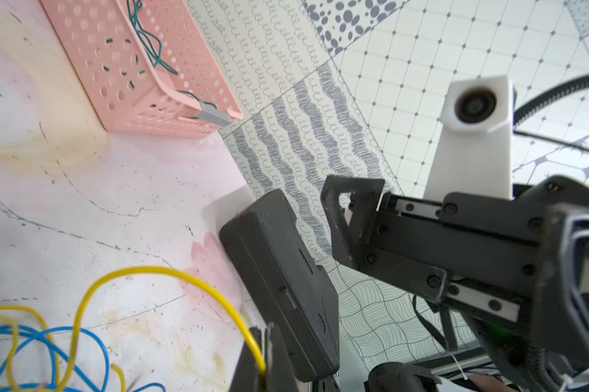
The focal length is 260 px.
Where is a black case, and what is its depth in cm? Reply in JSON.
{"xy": [289, 286], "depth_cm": 33.5}
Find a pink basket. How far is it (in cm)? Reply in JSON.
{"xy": [136, 99], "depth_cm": 24.4}
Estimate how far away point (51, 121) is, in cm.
21.8
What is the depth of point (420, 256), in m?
0.181
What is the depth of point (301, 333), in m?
0.340
